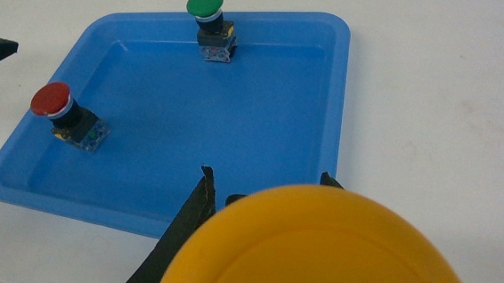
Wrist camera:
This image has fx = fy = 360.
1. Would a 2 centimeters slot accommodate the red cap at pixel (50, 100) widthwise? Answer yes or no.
No
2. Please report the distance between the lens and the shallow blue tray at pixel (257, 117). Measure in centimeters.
34.9
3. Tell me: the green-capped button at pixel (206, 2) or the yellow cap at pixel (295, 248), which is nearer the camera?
yellow cap
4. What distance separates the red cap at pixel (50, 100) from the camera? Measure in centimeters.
32.2
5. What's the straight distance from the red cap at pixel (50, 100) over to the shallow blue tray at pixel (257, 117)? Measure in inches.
7.6
